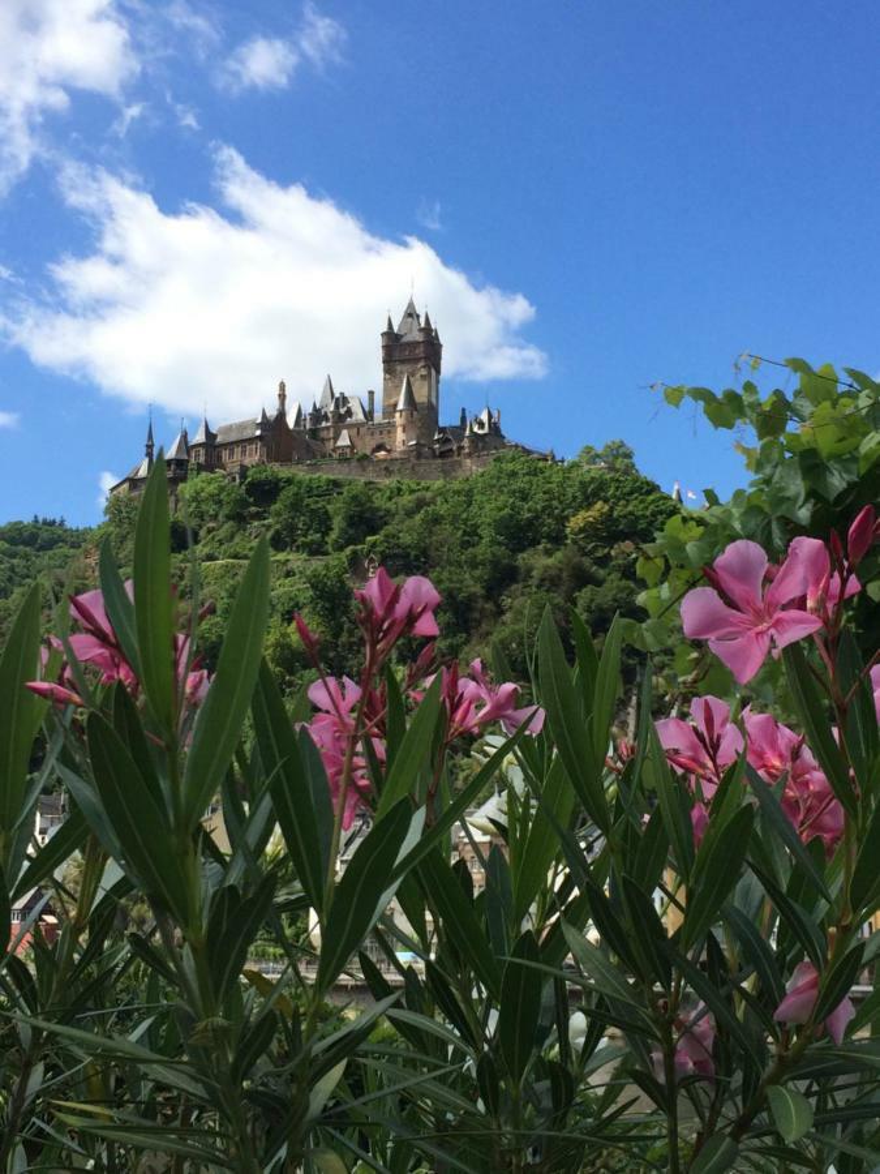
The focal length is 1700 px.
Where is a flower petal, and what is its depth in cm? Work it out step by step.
Position in the image: (742, 573)
Edges: (739, 540), (745, 611)
Apparent size = √((745 - 739)² + (611 - 540)²) = 71 px
Real size ≈ 3.1 cm
Depth = focal length × real size / apparent size = 1700 × 3.1 / 71 = 74.2 cm
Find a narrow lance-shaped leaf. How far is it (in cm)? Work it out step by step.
Position in the image: (227, 692)
Edges: (188, 830), (264, 538)
Apparent size = √((264 - 188)² + (830 - 538)²) = 302 px
Real size ≈ 10.9 cm
Depth = focal length × real size / apparent size = 1700 × 10.9 / 302 = 61.4 cm
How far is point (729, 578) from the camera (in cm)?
75.0
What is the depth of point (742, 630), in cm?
74.9
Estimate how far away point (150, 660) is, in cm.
60.1
